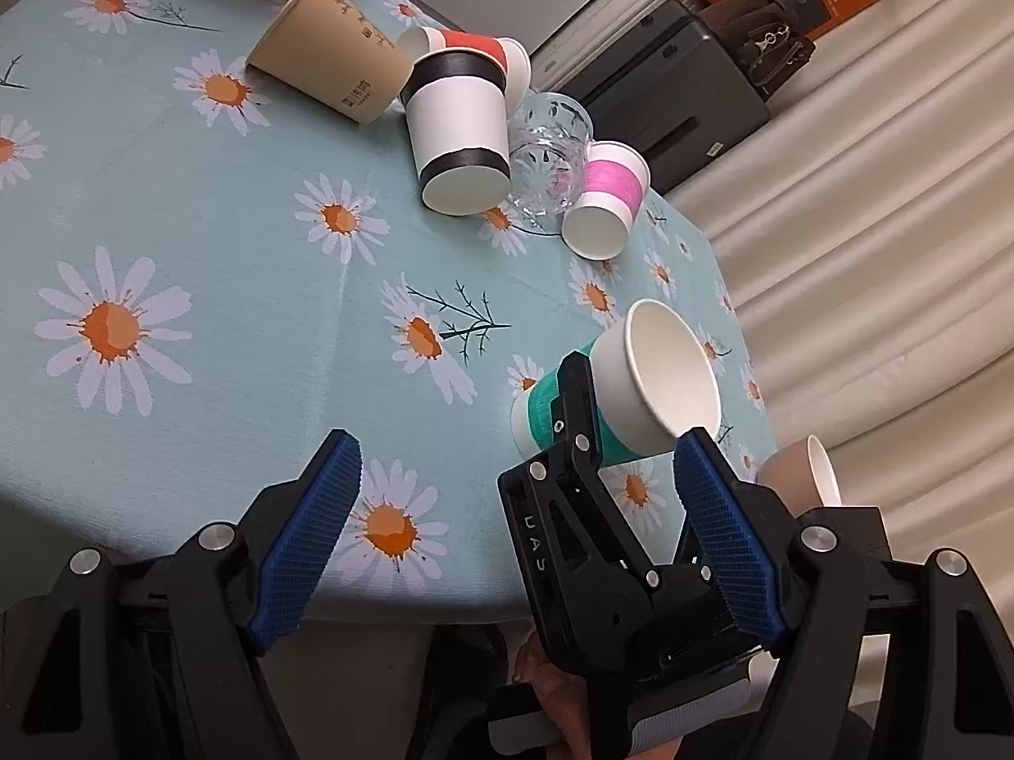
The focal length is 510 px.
With two side-by-side cameras at this spot, which would have the bigger pixel offset between views: the pink-sleeved cup at column 598, row 222 or the green-sleeved paper cup at column 634, row 377? Answer: the green-sleeved paper cup
Once the picture is given a quarter turn to the right, is the pink-sleeved cup at column 598, row 222 positioned lower or higher than the small beige ceramic cup at column 320, row 44? Answer: lower
Of left or right, which half of the picture lacks the small beige ceramic cup at column 320, row 44? Answer: right
Would a stick that only spans the distance from the camera to the pink-sleeved cup at column 598, row 222 be long enough to touch the green-sleeved paper cup at column 634, row 377 from the camera? Answer: yes
